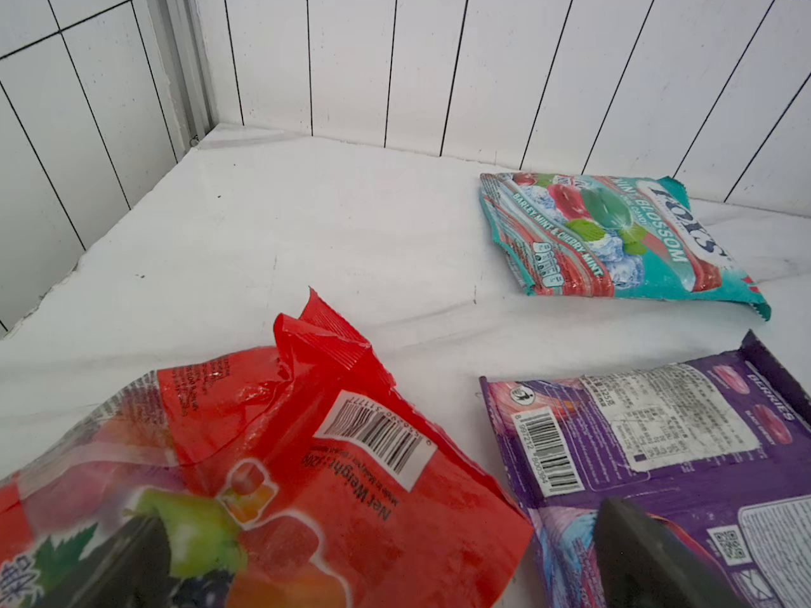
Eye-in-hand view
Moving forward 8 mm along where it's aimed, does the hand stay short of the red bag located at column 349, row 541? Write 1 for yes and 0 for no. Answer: 1
